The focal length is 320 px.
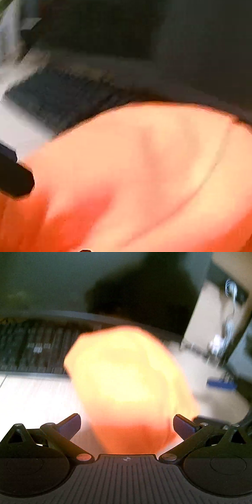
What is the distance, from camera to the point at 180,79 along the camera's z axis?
0.363 meters

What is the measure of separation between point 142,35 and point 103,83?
0.125m

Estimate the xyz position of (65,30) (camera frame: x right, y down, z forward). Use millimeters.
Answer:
(-119, -186, 621)

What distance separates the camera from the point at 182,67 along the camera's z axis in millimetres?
360

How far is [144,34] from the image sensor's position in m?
0.413

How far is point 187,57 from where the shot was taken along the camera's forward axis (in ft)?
1.155

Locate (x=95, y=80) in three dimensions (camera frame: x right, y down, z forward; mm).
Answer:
(-49, -73, 535)

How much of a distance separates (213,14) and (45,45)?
0.471 metres

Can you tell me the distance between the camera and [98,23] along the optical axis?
0.510 meters

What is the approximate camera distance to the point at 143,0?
0.411 m

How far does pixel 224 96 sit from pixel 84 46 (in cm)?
30.8

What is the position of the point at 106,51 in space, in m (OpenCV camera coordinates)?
(-0.031, -0.110, 0.489)

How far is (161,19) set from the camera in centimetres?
38.3

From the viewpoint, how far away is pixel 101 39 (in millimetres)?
503

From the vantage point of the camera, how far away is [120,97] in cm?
45.6

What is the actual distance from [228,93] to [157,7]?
0.151m

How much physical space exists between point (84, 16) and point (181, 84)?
0.902 feet

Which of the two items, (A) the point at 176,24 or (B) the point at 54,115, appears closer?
(A) the point at 176,24

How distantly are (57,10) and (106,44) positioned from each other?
0.234 meters
